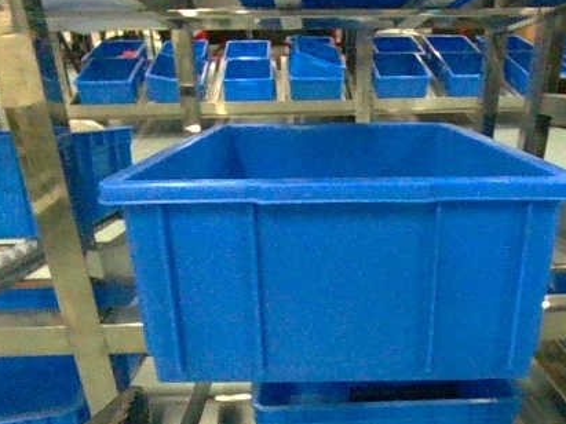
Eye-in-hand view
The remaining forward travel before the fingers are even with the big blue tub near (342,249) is 291 millimetres.
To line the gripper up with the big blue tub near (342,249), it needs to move 5 millimetres to the left.
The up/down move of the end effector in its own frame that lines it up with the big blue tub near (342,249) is 118 millimetres down.
